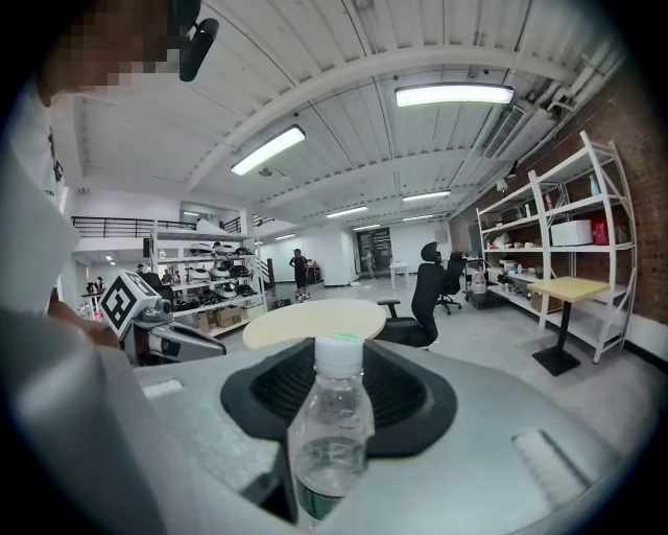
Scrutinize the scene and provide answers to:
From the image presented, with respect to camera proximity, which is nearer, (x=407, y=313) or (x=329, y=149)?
(x=329, y=149)

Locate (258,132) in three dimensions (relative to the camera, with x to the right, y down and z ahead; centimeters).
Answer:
(-95.7, -156.1, 140.7)

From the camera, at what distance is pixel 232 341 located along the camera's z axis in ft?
6.775

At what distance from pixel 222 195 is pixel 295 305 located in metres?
2.847

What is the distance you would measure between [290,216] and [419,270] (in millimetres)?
4032

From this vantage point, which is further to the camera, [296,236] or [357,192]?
[296,236]

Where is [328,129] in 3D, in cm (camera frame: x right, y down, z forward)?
(-14.0, -167.2, 158.7)

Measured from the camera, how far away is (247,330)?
2.725 ft

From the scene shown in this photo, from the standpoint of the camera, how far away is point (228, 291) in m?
2.393

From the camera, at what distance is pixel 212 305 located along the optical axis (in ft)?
6.416

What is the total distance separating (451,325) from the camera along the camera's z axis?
1818 mm

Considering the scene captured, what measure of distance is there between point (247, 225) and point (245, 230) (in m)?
0.125

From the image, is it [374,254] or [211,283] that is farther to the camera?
[374,254]

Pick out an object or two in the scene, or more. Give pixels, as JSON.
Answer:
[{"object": "bottle", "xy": [332, 419]}]

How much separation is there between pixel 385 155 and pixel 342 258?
3375 mm

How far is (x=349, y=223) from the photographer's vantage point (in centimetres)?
531.8

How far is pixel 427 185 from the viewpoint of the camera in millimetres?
3370

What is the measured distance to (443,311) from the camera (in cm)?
234.5
